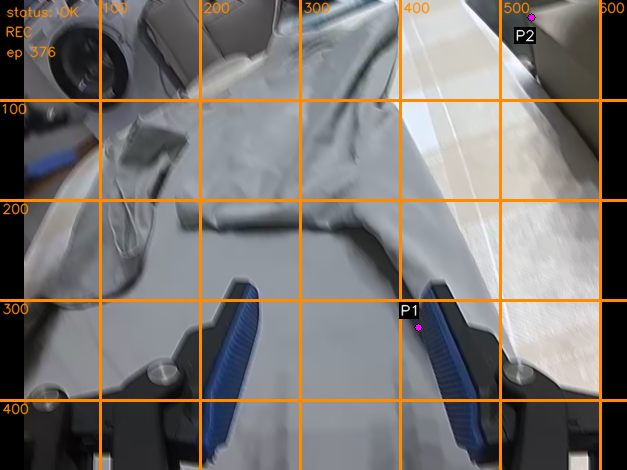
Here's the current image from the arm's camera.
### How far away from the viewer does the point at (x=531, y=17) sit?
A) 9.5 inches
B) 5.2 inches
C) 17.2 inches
A

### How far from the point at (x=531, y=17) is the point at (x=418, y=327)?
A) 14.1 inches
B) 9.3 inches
B

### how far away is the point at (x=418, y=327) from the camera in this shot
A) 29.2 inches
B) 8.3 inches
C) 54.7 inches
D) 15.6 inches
B

